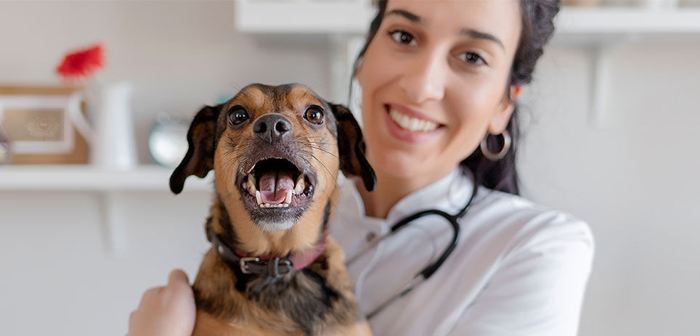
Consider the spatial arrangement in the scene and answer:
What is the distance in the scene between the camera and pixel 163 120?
7.39 ft

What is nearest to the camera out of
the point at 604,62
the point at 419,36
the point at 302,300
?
the point at 302,300

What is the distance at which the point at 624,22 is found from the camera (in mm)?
1873

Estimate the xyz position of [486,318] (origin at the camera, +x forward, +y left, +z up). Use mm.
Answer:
(1041, -256, -281)

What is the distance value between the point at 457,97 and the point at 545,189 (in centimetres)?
141

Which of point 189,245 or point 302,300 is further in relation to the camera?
point 189,245

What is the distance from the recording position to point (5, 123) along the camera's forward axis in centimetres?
222

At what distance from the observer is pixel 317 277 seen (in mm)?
1023

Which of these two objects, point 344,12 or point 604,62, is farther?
point 604,62

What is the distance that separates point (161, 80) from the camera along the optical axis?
2.34 meters

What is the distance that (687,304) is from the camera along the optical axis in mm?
2391

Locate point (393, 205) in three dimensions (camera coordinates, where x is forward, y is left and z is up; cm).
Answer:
(136, -11, -9)

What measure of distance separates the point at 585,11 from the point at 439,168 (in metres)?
0.96

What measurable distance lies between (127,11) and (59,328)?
141 centimetres

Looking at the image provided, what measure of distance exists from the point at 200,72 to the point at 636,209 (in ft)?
6.40

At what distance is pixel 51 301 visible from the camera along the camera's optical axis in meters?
2.44

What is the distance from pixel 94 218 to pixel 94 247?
0.41ft

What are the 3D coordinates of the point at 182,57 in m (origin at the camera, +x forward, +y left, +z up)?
(2.34, 0.70, 0.46)

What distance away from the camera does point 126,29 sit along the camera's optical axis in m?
2.33

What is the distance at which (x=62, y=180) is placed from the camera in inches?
80.6

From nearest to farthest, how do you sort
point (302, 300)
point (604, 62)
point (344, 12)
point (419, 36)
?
point (302, 300) < point (419, 36) < point (344, 12) < point (604, 62)

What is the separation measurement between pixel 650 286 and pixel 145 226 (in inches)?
86.7

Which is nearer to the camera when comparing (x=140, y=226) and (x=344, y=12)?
(x=344, y=12)
